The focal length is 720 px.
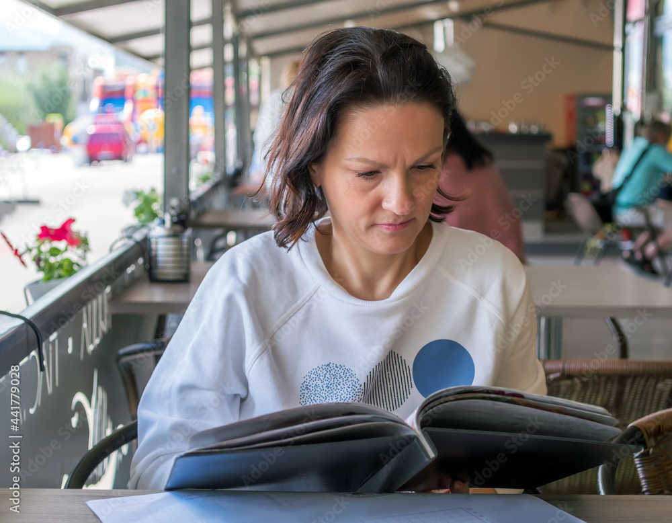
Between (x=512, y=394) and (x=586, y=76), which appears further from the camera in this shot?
(x=586, y=76)

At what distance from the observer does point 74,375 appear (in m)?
1.82

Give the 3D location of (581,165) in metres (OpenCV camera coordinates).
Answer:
(3.58, -1.40, 10.43)

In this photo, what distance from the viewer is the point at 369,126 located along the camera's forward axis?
1.12 meters

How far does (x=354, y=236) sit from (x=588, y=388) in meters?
0.66

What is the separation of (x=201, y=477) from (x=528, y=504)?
376 millimetres

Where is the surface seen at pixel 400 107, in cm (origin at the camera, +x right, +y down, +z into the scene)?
(10, -24, 112)

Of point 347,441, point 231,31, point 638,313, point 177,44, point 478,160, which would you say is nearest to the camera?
point 347,441

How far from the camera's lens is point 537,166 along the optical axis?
28.1ft

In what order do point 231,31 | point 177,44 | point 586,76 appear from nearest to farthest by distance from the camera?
point 177,44, point 231,31, point 586,76

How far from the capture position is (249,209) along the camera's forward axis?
4.85 metres

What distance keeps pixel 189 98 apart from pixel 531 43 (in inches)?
398

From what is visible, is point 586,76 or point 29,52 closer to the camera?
point 29,52

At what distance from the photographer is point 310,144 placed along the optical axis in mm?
1154

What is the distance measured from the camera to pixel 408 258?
4.22 feet

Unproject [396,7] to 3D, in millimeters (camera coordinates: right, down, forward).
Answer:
(829, -3458, 9758)

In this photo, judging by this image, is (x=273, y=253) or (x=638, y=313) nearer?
(x=273, y=253)

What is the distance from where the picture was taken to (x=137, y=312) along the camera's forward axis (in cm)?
212

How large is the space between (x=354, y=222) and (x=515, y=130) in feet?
29.6

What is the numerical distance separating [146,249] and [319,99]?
5.83 feet

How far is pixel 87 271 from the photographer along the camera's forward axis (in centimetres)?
197

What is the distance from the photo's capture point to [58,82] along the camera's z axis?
203 cm

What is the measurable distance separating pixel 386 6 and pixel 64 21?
25.6 ft
